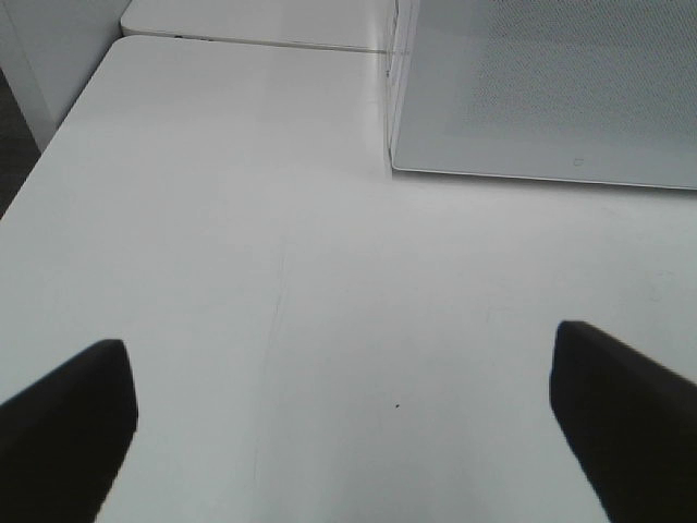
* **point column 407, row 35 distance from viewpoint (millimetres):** 436
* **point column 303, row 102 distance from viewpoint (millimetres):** 601
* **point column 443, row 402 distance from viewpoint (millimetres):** 362
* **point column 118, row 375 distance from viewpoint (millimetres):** 113
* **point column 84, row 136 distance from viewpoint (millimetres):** 545
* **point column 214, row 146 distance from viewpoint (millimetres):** 542
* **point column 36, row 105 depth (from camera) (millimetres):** 553
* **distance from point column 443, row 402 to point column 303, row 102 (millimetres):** 372
